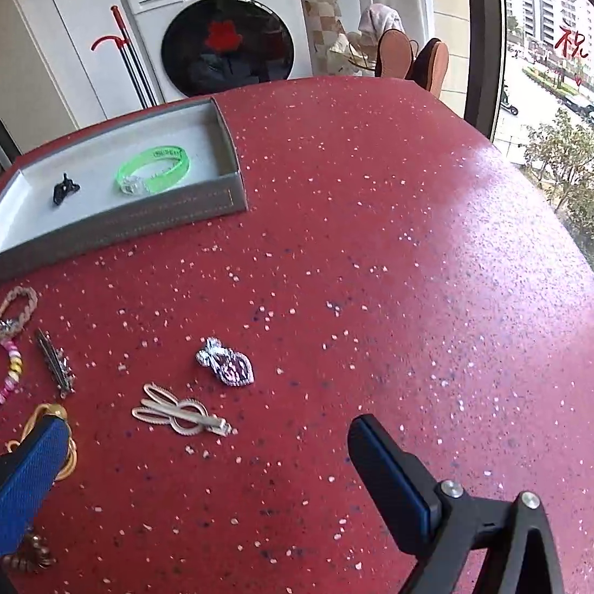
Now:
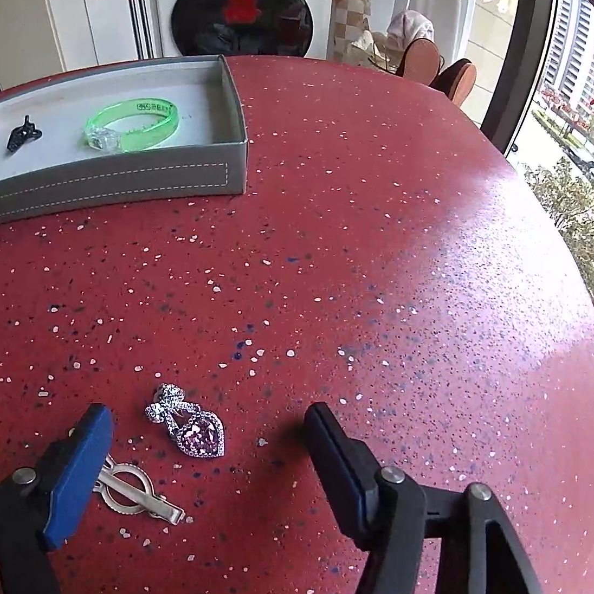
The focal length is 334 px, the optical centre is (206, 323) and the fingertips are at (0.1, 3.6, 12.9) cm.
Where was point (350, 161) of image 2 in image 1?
[329, 167]
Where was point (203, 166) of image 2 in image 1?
[213, 195]
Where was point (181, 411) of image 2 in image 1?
[220, 355]
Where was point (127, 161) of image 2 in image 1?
[156, 200]
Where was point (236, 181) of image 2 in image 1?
[239, 202]
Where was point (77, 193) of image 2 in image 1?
[121, 229]
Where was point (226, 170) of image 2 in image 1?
[230, 195]
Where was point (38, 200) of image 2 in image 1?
[92, 239]
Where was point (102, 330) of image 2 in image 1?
[160, 318]
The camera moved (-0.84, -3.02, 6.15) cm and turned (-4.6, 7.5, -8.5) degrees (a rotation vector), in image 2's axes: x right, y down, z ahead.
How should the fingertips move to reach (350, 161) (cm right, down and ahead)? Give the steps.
Same point in image 1: (329, 167)
Lens distortion: significant, but it mostly cancels in the depth
Corrected for the turn = (329, 167) rotated by (4.6, -7.5, 8.5) degrees = (308, 158)
Shift in x = 308 - 350 = -42 px
Pixels from centre = 308 - 206 = 102 px
Depth = (focal length × move right - pixels from centre × move ahead) / shift = (334 × (-0.84) - 102 × 6.15) / (-42) = (-280.56 - 627.3) / (-42) = -907.86 / (-42) = 21.6 cm
Right of the camera ≈ 11.0 cm
Down from the camera ≈ -12.3 cm
From the fingertips = (right, down, depth) - fingertips = (11.0, -12.3, 21.6) - (0.1, 3.6, 12.9) = (10.9, -15.9, 8.7) cm
Would closing now pinch that exact spot? no
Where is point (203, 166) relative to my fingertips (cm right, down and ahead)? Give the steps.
Same point in image 1: (213, 195)
Lens distortion: too large to triangulate
Depth ≈ 17.0 cm
Right of the camera ≈ -0.2 cm
Down from the camera ≈ -8.7 cm
From the fingertips = (right, down, depth) - fingertips = (-0.2, -8.7, 17.0) - (0.1, 3.6, 12.9) = (-0.3, -12.3, 4.1) cm
Would closing now pinch that exact spot? no
